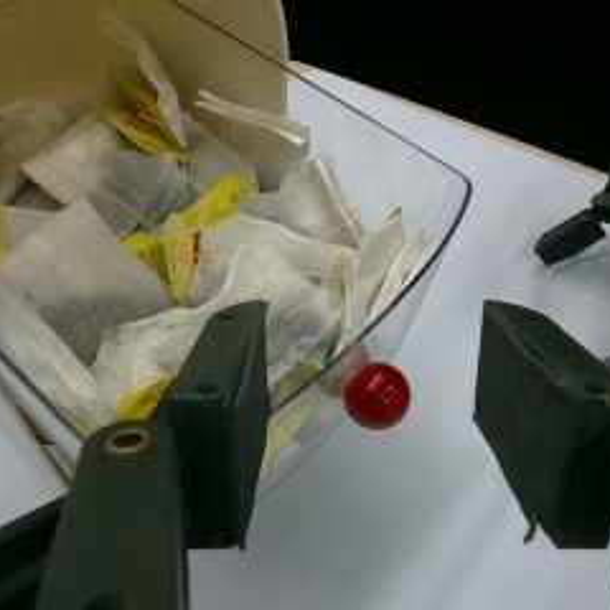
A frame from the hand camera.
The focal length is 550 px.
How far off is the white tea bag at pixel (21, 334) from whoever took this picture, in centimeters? roughly 13.4 centimeters
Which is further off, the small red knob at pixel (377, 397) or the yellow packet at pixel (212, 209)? the yellow packet
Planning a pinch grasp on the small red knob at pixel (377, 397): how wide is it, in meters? roughly 0.016 meters
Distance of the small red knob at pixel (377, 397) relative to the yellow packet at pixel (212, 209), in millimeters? roughly 83 millimeters
